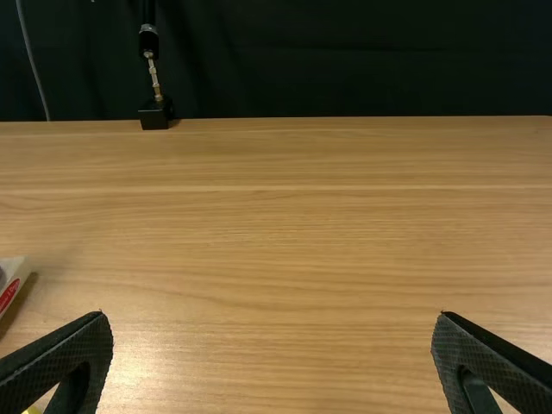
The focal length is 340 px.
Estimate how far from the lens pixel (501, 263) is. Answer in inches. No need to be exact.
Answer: 12 inches
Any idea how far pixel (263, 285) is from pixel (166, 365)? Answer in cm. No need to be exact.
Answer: 10 centimeters
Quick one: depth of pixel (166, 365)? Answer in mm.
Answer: 236 millimeters
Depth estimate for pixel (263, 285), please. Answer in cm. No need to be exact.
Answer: 29 centimeters
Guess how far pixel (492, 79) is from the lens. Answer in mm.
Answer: 621 millimeters
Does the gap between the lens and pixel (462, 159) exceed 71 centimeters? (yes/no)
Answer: no
